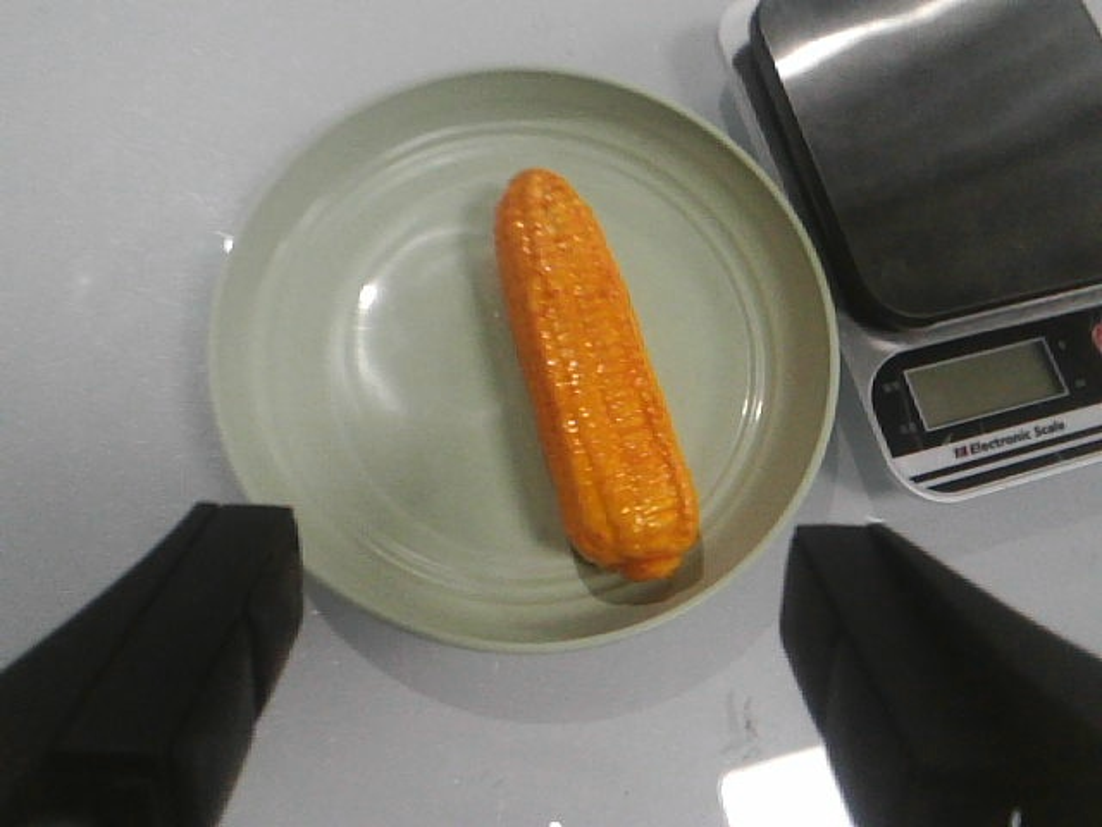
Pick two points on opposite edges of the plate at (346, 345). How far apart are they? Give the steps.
True size ≈ 19.2 cm
Edges: (341, 120), (709, 594)
Size in the image = √((709 − 341)² + (594 − 120)²) = 600 px
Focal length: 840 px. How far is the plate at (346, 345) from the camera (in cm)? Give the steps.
Distance from the camera = focal length × true size ÷ size in the image = 840 × 19.2 ÷ 600 = 26.9 cm
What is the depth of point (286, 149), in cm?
31.1
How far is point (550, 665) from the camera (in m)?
0.26
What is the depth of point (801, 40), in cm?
30.4
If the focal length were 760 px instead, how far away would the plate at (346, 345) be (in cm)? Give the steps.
Distance from the camera = focal length × true size ÷ size in the image = 760 × 19.2 ÷ 600 = 24.3 cm
